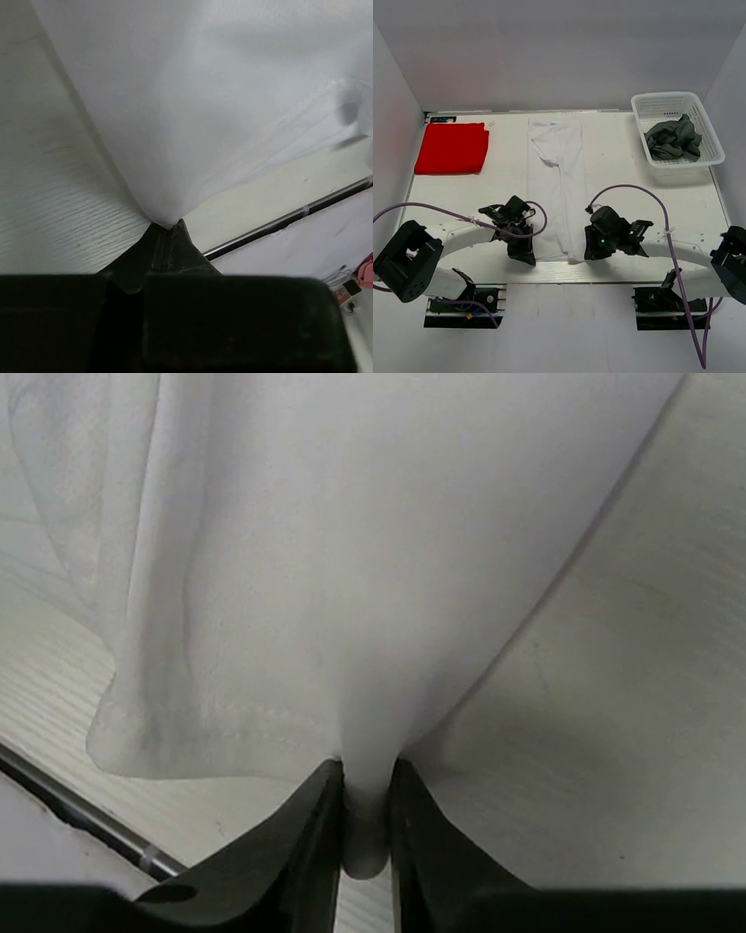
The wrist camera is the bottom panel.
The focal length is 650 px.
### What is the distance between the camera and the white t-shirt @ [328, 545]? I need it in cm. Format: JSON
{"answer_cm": 13.0}

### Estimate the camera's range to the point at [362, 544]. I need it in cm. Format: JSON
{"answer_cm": 12.6}

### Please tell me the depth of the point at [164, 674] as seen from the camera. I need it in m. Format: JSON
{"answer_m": 0.144}

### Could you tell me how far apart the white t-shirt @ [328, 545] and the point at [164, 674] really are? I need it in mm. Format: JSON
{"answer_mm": 48}

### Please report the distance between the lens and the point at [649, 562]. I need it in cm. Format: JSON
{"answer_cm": 10.7}

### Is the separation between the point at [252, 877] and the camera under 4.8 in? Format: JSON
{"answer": true}

